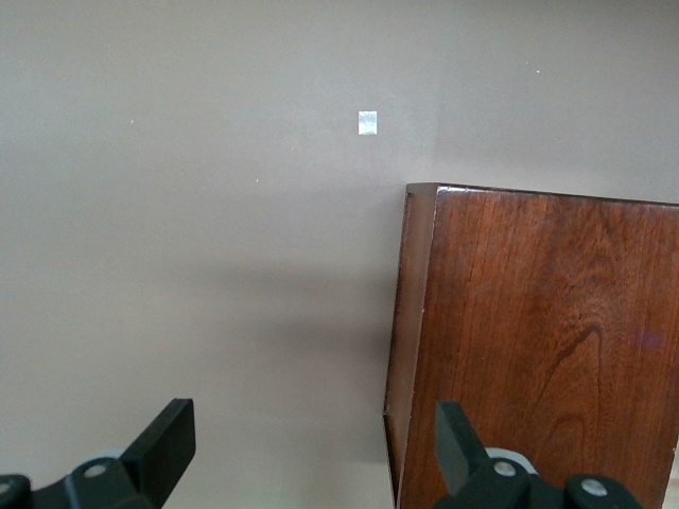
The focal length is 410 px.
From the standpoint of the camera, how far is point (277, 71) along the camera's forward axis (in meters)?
0.53

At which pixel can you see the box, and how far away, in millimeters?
(541, 339), 369 millimeters

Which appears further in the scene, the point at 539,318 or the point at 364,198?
the point at 364,198

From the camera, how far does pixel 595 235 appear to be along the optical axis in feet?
1.16

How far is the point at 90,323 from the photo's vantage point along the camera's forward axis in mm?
590

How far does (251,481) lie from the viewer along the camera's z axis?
0.63 m

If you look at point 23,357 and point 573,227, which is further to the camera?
point 23,357

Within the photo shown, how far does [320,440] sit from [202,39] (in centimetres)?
58.2

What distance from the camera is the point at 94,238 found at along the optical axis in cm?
56.9

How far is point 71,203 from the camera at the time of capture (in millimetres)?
561

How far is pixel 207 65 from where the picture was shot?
1.737 feet

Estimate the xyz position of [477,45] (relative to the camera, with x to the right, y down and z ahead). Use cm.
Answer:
(17.3, -27.4, 52.3)

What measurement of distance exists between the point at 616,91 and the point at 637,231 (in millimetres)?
283

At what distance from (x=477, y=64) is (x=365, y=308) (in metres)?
0.35

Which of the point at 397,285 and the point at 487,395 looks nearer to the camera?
the point at 487,395

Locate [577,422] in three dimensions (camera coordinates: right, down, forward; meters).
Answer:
(0.221, 0.154, 0.383)

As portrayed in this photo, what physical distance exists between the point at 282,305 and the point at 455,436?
1.555 feet

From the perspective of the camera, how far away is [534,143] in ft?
1.78
